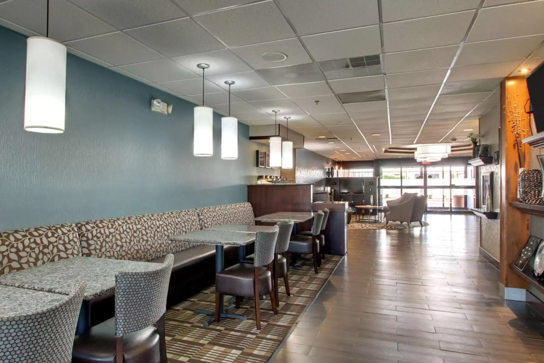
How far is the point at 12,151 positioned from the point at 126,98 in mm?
1498

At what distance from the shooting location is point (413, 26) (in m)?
2.63

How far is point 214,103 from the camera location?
525cm

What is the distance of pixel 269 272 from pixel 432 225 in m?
9.01

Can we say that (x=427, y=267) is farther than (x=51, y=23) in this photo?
Yes

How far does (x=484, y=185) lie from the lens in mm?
5580

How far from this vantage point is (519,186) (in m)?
3.53

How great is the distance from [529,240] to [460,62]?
7.16 feet

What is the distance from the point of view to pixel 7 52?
9.08ft

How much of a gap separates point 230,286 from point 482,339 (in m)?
2.34

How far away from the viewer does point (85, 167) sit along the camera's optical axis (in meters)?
3.48

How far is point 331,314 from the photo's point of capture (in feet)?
11.2

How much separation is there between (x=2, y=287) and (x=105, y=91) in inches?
98.2

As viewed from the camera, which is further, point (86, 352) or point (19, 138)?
point (19, 138)

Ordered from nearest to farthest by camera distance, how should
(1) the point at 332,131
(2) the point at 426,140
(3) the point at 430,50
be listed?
(3) the point at 430,50 → (1) the point at 332,131 → (2) the point at 426,140

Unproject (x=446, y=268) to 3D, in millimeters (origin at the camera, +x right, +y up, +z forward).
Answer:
(2884, -1429, 5238)

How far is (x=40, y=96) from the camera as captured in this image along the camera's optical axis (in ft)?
6.76

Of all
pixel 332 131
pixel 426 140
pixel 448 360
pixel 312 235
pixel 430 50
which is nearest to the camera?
pixel 448 360

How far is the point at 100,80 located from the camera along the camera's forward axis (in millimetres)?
3652

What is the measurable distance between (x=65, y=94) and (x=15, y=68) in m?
0.41

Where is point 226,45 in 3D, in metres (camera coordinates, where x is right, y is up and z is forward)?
(-0.43, 1.29, 3.04)

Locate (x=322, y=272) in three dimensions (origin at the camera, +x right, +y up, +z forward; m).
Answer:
(0.81, -1.45, 5.09)

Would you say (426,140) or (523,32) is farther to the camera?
(426,140)
